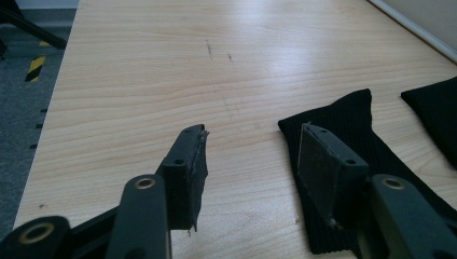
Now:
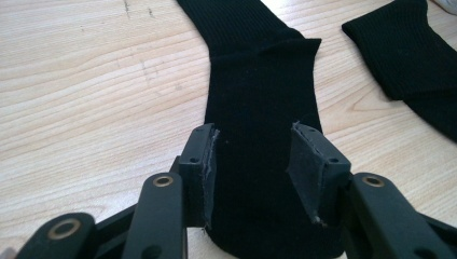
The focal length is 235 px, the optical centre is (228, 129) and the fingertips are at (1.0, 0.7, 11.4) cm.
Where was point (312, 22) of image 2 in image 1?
[372, 86]
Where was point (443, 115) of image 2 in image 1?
out of view
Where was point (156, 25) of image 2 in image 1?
[236, 69]
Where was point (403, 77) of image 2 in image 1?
out of view
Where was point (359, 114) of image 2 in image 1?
[427, 178]
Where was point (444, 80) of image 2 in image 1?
out of view
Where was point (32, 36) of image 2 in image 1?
[131, 63]
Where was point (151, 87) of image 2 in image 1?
[233, 123]
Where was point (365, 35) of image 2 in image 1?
[426, 103]
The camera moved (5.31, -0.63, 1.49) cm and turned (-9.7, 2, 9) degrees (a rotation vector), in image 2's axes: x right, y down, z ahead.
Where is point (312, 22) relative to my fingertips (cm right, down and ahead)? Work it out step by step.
Match in image 1: (372, 86)
Lens distortion: small
With the camera's turn undone = (372, 86) rotated by (9.7, -2, -9) degrees = (357, 22)
Disparity in x = 357 - 312 = 45 px
Pixels from centre = 357 - 228 = 129 px
Depth = (focal length * move right - pixels from centre * move ahead) / disparity = (235 * 5.31 - 129 * 1.49) / 45 = (1247.85 - 192.21) / 45 = 1055.64 / 45 = 23.5 cm
Right of the camera ~ 8.4 cm
Down from the camera ~ -10.9 cm
Offset = (right, down, depth) - fingertips = (8.4, -10.9, 23.5) - (1.0, 0.7, 11.4) = (7.4, -11.6, 12.1) cm
Between the fingers? no
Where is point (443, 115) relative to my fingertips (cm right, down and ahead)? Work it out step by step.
Match in image 1: out of view, so can't triangulate
Depth ~ 17.5 cm
Right of the camera ~ 16.2 cm
Down from the camera ~ -1.0 cm
Offset = (right, down, depth) - fingertips = (16.2, -1.0, 17.5) - (1.0, 0.7, 11.4) = (15.2, -1.7, 6.1) cm
Between the fingers? no
